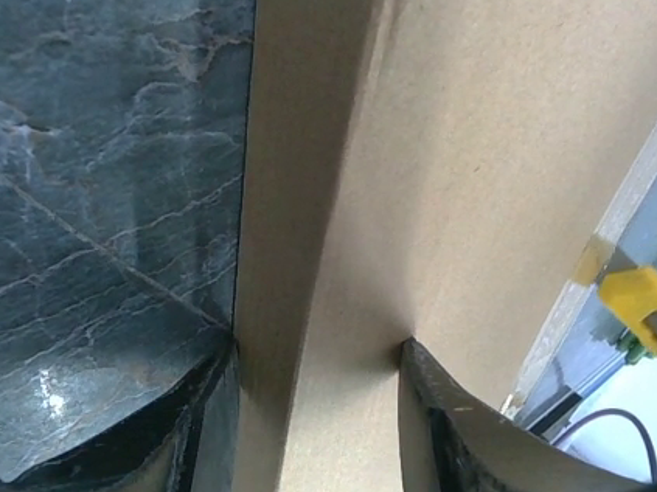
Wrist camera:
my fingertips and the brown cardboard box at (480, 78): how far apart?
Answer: About 7.8 cm.
